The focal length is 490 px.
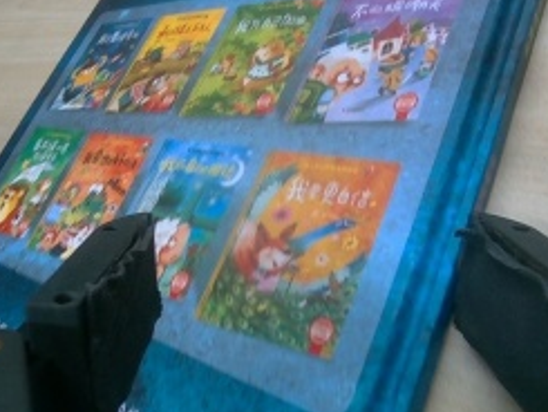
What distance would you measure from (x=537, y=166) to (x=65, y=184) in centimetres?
17.8

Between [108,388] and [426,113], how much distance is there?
0.11 m

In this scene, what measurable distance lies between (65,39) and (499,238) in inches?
11.24

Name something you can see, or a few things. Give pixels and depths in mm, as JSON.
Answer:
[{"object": "book", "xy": [260, 166], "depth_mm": 160}]

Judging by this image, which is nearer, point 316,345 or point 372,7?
point 316,345

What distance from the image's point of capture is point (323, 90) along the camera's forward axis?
16.4cm

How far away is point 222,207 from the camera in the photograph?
159 millimetres

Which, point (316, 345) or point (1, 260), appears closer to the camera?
point (316, 345)

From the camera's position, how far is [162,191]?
0.18 m

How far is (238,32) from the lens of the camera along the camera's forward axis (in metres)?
0.20

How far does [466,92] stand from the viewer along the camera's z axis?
0.14m

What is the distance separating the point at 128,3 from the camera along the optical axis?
0.860 ft

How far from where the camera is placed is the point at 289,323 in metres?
0.13

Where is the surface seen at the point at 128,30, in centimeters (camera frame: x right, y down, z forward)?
(-7.5, -9.0, 24.7)

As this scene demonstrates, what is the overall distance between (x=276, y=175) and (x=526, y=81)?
77 mm

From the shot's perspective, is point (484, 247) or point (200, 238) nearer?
point (484, 247)

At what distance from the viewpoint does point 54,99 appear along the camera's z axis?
0.822 feet

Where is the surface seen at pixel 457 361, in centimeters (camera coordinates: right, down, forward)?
(4.1, 3.5, 11.0)
